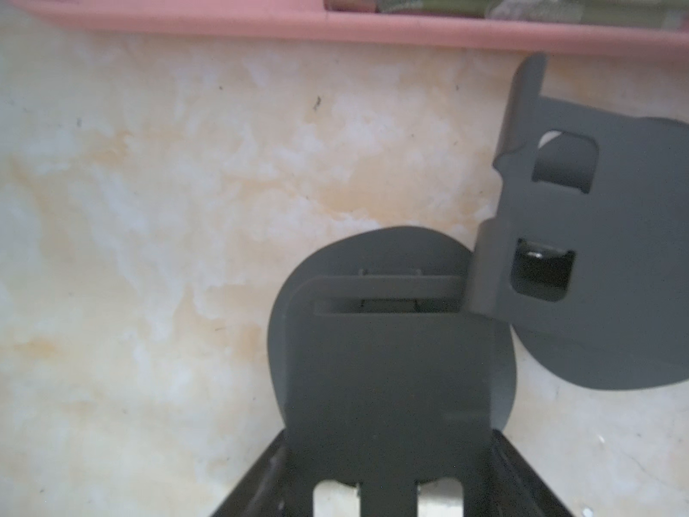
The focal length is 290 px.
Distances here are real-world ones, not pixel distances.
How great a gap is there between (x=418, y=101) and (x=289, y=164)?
0.157 ft

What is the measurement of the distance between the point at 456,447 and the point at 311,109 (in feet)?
0.348

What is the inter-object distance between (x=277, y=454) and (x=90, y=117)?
0.124m

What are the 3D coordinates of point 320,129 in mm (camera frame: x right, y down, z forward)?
(-7, -41, 102)

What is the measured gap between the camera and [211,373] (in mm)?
106

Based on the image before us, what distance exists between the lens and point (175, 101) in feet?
0.366

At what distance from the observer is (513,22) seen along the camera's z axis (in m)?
0.079

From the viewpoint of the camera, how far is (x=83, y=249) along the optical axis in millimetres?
116

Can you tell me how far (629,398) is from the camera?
0.081 meters

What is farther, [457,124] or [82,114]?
[82,114]

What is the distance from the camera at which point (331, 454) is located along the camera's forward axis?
7.6 cm

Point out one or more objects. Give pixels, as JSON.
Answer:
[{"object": "folded dark grey phone stand", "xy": [388, 372]}]

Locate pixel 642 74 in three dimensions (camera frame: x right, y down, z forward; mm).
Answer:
(95, -55, 83)

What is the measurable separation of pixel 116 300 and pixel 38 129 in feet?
0.206

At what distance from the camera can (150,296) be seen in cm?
11.1

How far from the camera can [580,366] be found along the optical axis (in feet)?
0.274

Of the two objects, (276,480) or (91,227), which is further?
(91,227)
